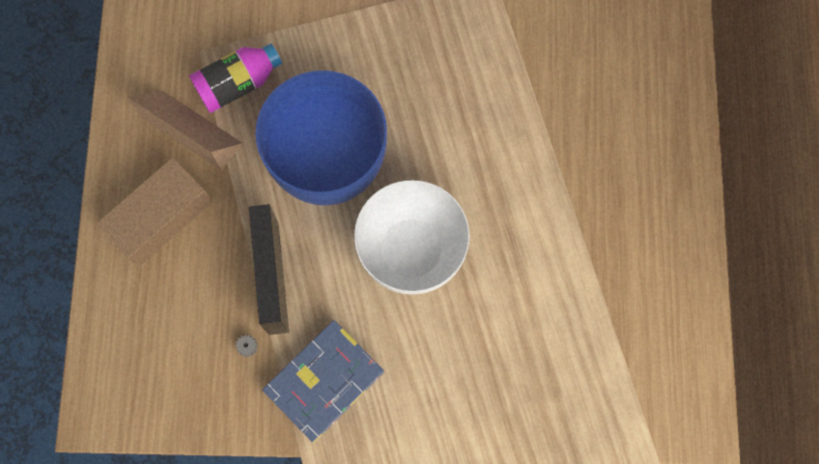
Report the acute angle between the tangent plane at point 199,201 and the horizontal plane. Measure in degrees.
Approximately 89°
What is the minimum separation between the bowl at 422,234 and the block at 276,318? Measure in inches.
Approximately 3.7 in
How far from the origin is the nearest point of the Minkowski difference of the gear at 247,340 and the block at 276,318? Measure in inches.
Approximately 0.6 in
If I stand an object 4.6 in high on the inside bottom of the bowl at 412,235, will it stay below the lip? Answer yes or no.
No
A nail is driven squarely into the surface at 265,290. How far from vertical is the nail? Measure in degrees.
Approximately 0°
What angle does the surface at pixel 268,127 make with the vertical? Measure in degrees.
Approximately 6°
